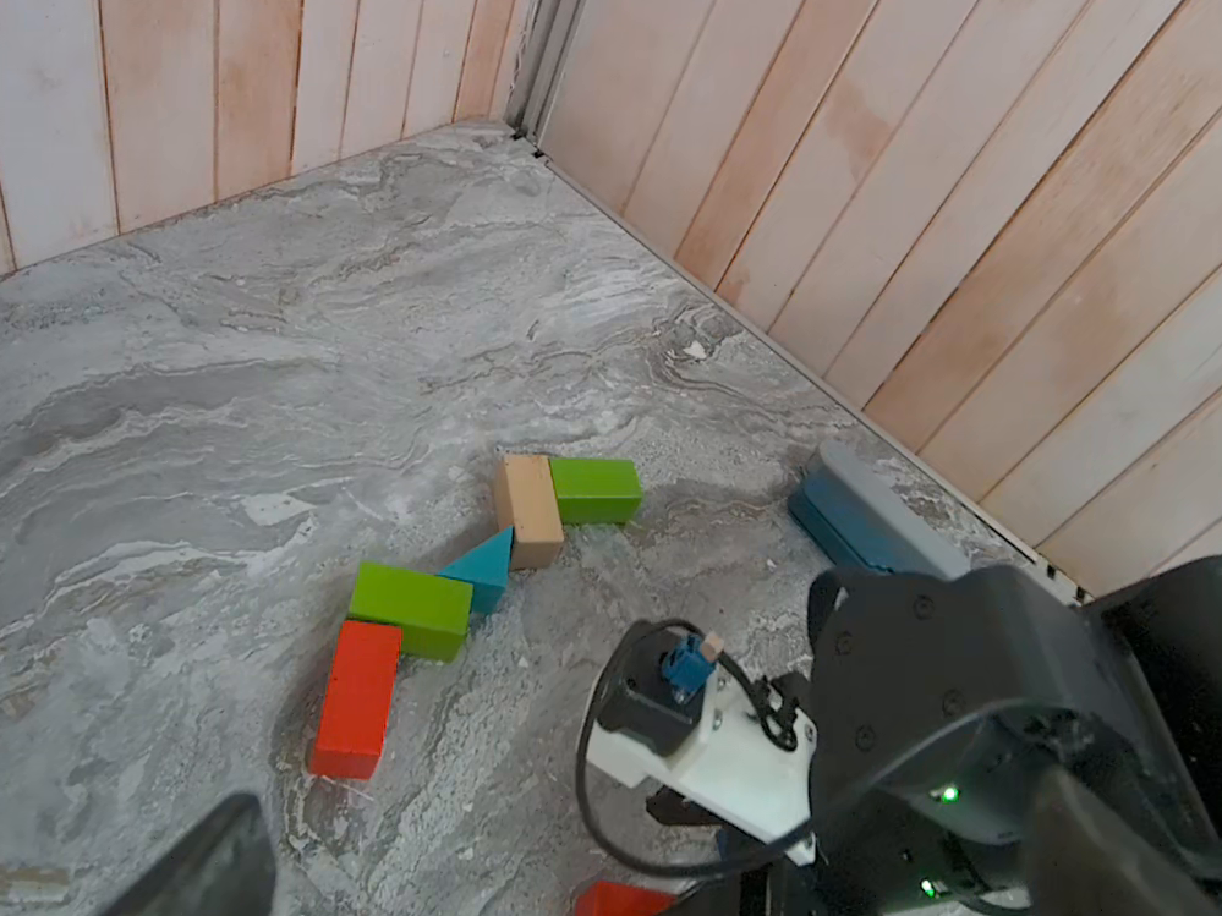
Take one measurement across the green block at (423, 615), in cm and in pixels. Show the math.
True size ≈ 5.9 cm
Edge pixels: (352, 601), (468, 624)
Size in the image = sqrt((468 - 352)^2 + (624 - 601)^2) = 118 px
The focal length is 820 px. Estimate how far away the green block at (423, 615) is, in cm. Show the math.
Depth = focal length * true size / size in the image = 820 * 5.9 / 118 = 41.0 cm
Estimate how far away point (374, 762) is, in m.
0.37
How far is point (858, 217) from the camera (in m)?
0.74
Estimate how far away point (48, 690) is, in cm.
36.2
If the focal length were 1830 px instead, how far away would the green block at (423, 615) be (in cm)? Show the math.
Depth = focal length * true size / size in the image = 1830 * 5.9 / 118 = 91.5 cm
